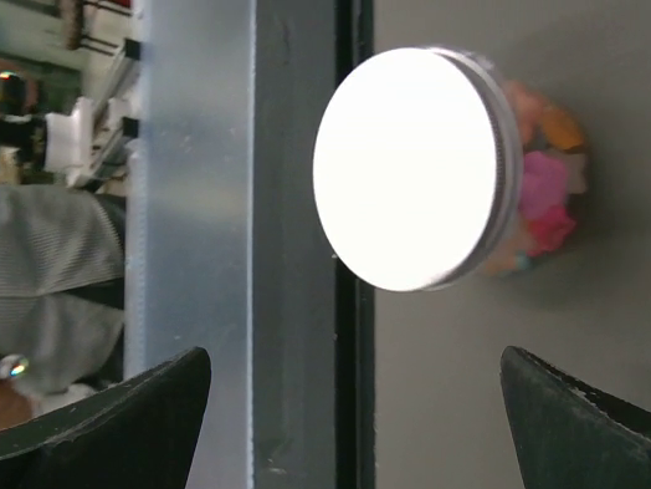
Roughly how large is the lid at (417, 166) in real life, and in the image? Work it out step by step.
Real span ~ 8.1 cm
Edge pixels: (417, 49), (417, 289)
Span in the image = 289 - 49 = 240 px
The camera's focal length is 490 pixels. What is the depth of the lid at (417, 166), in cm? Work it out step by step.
Distance from the camera = focal length * real span / span in the image = 490 * 8.1 / 240 = 16.5 cm
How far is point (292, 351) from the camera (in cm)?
35.8
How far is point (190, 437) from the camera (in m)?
0.13
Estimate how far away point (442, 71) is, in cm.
15.7
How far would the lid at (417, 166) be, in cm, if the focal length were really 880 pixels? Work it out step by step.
Distance from the camera = focal length * real span / span in the image = 880 * 8.1 / 240 = 29.7 cm
